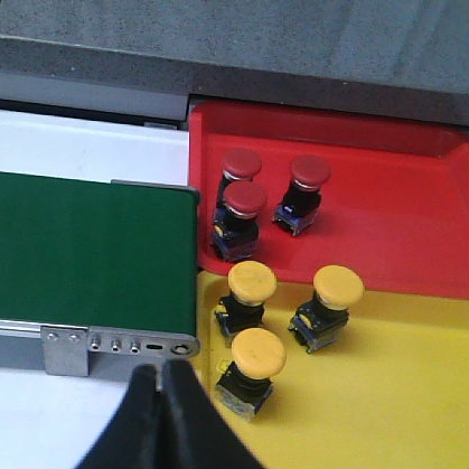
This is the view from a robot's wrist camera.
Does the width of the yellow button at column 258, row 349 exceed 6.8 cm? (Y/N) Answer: N.
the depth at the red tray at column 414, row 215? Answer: 59.1 cm.
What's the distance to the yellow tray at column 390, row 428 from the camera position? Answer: 43.3 cm.
